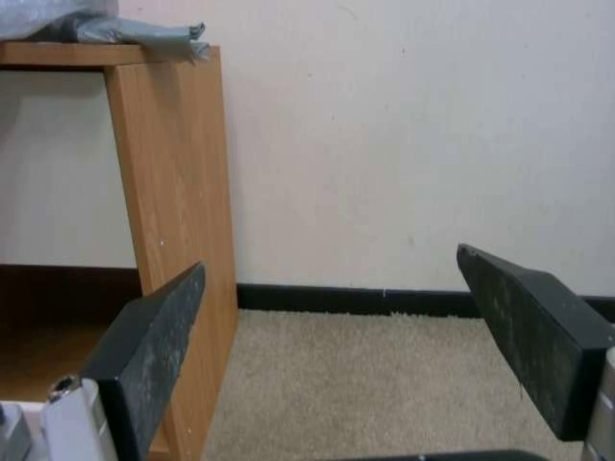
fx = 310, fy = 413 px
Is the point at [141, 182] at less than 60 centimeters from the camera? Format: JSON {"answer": true}
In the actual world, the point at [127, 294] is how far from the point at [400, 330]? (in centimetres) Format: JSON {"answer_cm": 59.5}
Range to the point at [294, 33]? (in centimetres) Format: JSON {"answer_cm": 55.7}
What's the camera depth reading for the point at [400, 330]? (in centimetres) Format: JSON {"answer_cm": 68.8}
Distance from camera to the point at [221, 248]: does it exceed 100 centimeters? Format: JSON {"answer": false}
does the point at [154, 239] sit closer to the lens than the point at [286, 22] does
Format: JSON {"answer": true}
